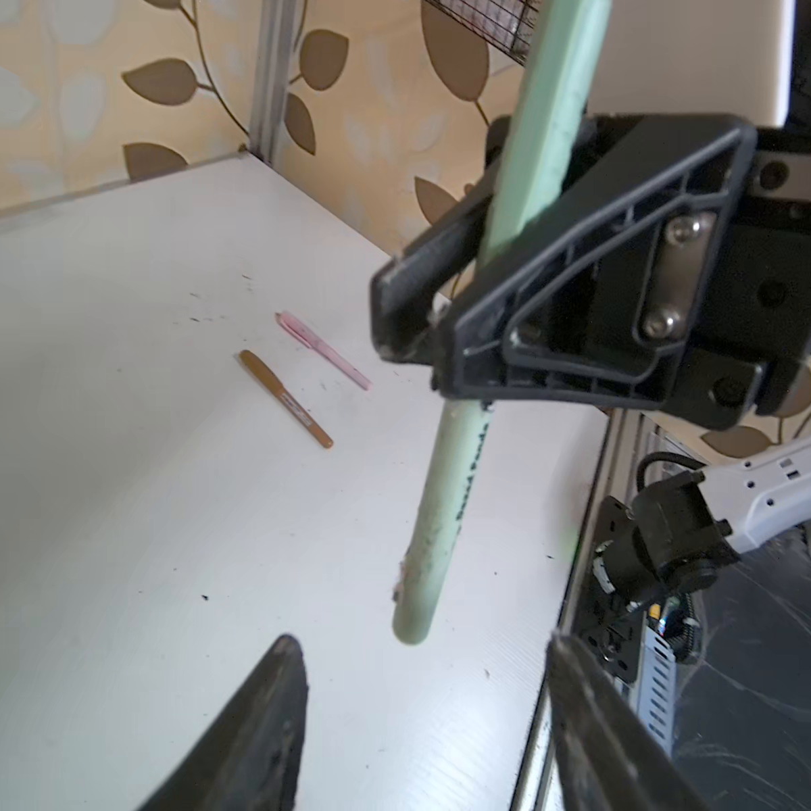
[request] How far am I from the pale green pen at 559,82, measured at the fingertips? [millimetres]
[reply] 108 millimetres from the fingertips.
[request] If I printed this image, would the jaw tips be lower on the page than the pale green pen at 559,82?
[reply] Yes.
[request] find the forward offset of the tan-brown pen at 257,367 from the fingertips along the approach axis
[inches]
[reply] About 15.4 inches, forward only.
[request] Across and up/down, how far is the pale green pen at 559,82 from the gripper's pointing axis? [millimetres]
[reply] Move the gripper 24 millimetres right and 99 millimetres up.
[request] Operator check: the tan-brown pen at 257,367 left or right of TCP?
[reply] My answer: left.
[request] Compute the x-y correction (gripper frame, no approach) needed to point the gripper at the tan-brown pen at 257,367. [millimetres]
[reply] The alignment correction needed for the tan-brown pen at 257,367 in gripper coordinates is 179 millimetres left and 96 millimetres down.
